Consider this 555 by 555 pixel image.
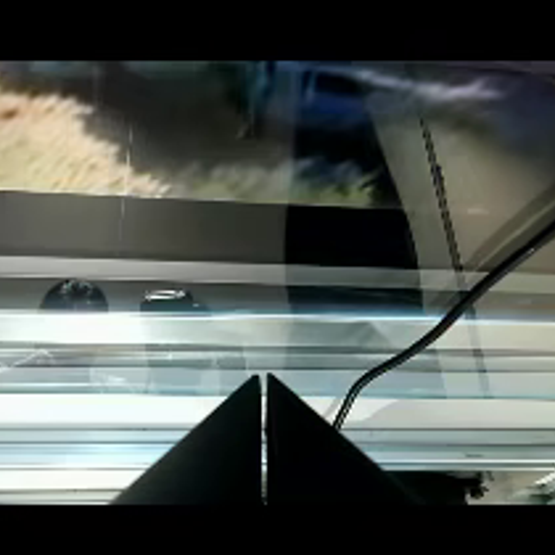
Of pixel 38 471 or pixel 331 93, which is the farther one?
pixel 38 471

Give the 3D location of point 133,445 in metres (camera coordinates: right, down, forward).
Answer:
(-0.107, 0.125, 0.438)

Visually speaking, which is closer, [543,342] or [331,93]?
[331,93]

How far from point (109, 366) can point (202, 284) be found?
0.285ft

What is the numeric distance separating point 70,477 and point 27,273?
0.179 m

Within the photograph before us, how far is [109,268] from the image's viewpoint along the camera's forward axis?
1.211ft

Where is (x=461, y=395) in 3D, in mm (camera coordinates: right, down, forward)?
(134, 86, 448)

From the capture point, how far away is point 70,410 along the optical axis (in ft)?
1.342

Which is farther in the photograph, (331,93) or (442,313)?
(442,313)

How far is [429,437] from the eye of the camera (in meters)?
0.483

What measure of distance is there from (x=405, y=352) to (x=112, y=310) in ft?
0.658

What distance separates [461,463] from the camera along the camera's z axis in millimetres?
501

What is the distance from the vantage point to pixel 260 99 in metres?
0.308

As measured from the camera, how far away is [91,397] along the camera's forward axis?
40.3cm

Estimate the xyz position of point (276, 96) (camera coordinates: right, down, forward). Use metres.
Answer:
(-0.001, -0.089, 0.305)

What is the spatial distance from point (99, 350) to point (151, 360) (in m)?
0.036

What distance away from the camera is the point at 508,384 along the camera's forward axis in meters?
0.453

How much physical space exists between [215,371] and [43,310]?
0.394ft

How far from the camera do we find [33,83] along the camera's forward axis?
28.0 centimetres

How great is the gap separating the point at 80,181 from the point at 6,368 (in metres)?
0.146

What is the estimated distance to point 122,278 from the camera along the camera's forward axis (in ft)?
1.227
